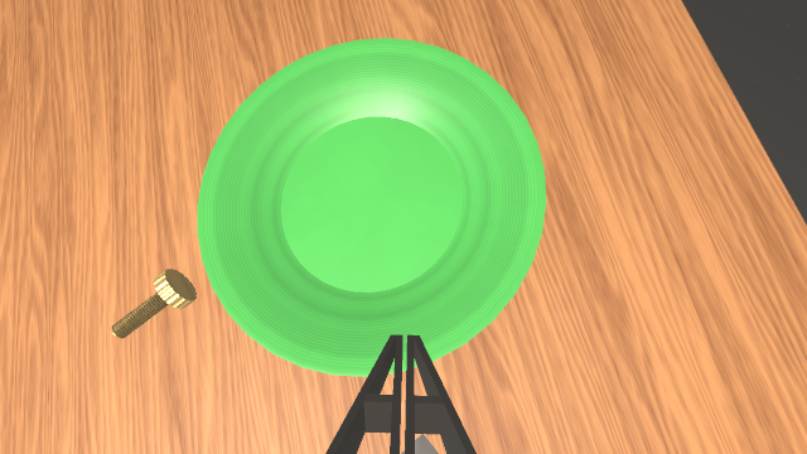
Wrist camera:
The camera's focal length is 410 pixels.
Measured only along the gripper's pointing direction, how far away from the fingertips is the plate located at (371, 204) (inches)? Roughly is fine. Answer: 4in
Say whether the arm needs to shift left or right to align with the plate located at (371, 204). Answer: Left
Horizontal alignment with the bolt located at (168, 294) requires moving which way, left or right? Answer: Left
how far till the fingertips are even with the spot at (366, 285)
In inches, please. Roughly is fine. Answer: 3in
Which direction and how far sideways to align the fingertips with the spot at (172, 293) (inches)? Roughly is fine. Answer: Left by 4in
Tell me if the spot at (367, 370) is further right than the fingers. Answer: No
